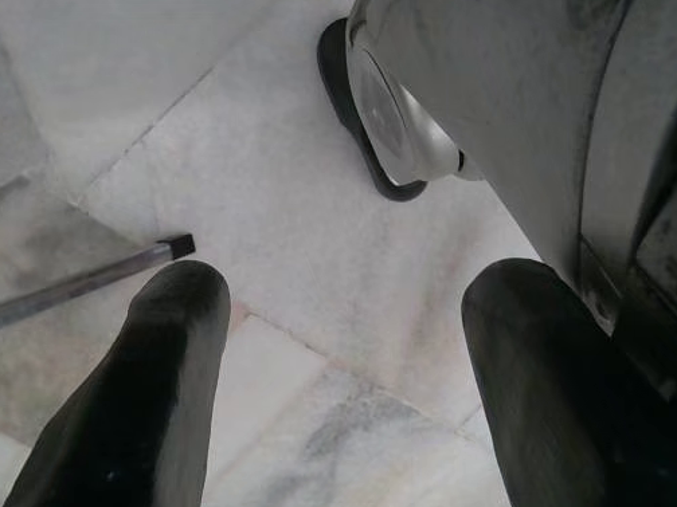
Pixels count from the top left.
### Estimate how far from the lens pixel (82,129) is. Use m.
roughly 0.519 metres

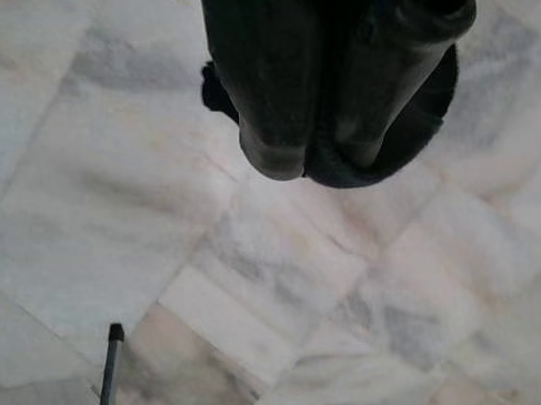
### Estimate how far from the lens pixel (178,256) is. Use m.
roughly 0.778 metres

